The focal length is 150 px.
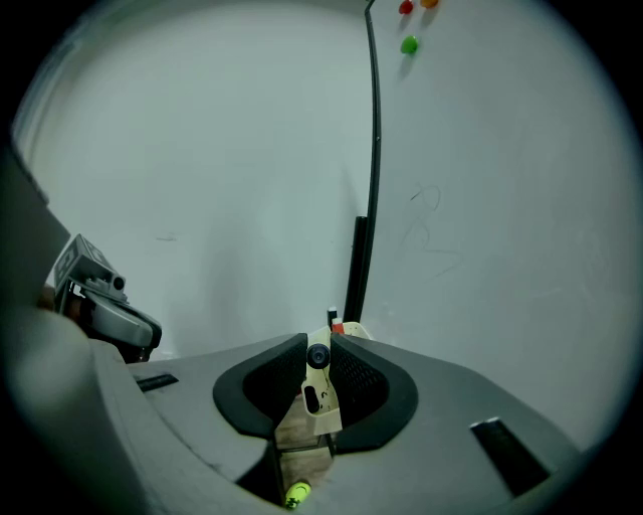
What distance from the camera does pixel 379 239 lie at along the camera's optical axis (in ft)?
0.64

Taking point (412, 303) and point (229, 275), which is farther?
point (229, 275)

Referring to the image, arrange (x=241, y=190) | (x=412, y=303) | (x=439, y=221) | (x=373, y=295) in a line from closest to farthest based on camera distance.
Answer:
(x=439, y=221) < (x=412, y=303) < (x=373, y=295) < (x=241, y=190)

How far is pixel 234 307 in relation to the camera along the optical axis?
611mm

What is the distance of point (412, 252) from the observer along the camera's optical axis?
13.6cm

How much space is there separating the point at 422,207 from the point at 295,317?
2.337 feet

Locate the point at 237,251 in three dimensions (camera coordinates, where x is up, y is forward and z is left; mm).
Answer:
(18, 564, 341)

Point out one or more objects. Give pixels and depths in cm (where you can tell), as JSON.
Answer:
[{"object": "holder", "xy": [312, 402]}, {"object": "marker", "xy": [316, 356], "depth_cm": 10.1}]

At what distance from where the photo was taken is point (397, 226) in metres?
0.16

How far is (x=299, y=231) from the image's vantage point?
2.023 ft

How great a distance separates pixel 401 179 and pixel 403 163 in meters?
0.02

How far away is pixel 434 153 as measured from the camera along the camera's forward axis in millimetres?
100

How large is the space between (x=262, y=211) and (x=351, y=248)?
41.7cm

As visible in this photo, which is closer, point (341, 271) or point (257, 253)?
point (257, 253)

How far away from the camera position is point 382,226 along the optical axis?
18.6 cm

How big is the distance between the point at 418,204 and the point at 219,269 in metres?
0.68

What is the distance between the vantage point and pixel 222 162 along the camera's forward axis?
46.6 cm

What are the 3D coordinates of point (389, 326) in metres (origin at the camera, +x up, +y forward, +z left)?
(-0.084, 0.165, -0.081)
